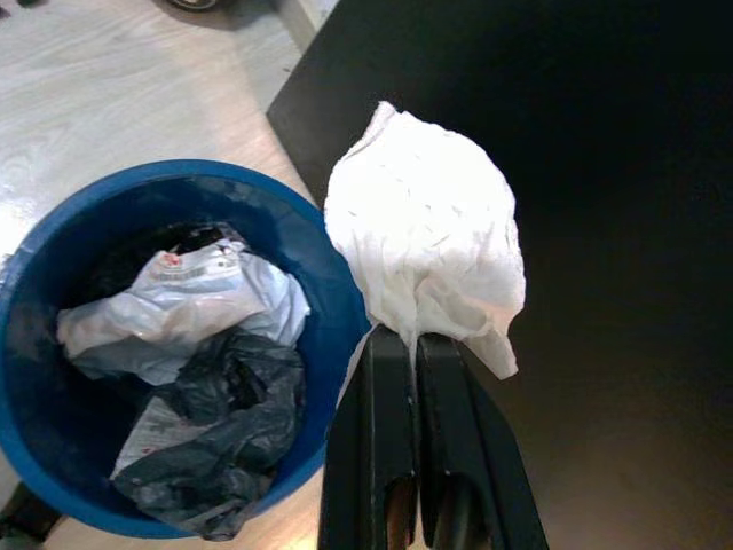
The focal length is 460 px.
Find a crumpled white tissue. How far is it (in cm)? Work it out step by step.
Location: (427, 235)
Endpoints: (326, 229), (520, 248)
Span in pixels = √((520 − 326)² + (248 − 229)²) = 195 px
Physical span ≈ 5.0 cm
Depth = focal length × physical span ÷ span in pixels = 460 × 5.0 ÷ 195 = 11.8 cm
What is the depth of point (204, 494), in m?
0.365
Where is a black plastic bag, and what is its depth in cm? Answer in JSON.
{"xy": [219, 429], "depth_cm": 43.6}
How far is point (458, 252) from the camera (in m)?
0.110
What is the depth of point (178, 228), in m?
0.514
